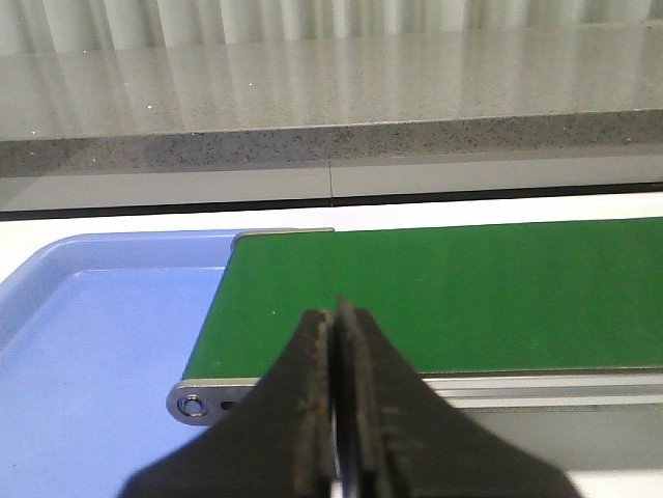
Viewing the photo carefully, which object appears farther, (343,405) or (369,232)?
(369,232)

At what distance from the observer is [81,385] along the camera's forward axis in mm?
355

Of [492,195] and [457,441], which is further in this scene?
[492,195]

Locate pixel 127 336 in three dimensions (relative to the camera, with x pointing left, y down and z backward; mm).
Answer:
(159, 86, -398)

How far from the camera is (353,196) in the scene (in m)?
0.59

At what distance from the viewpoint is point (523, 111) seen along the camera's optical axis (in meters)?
0.54

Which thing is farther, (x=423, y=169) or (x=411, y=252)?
(x=423, y=169)

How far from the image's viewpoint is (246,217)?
571 millimetres

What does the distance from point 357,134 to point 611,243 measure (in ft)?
0.91

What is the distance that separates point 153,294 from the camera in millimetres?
447

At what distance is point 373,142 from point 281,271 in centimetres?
24.5

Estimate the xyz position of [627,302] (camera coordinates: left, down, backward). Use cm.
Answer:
(-16.7, 4.3, -29.1)

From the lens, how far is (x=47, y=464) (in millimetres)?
302

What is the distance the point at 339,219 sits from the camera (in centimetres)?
54.8

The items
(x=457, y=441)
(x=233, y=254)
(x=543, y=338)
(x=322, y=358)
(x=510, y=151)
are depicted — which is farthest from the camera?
(x=510, y=151)

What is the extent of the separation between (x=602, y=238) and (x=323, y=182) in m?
0.31

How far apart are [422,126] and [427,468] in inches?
19.56

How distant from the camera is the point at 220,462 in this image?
6.2 centimetres

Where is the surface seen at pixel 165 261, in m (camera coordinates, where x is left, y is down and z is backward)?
(0.158, 0.034, -0.480)

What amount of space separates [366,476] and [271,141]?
1.635 feet

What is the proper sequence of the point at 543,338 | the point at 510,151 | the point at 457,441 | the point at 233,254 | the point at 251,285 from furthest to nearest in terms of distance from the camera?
the point at 510,151
the point at 233,254
the point at 251,285
the point at 543,338
the point at 457,441

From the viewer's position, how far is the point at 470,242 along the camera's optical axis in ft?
1.18

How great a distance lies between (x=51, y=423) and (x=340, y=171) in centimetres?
36.1
